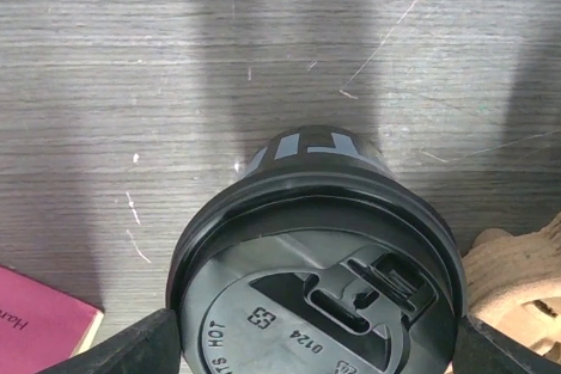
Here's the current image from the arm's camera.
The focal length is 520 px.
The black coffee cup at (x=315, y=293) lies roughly 0.7 in from the fingertips.
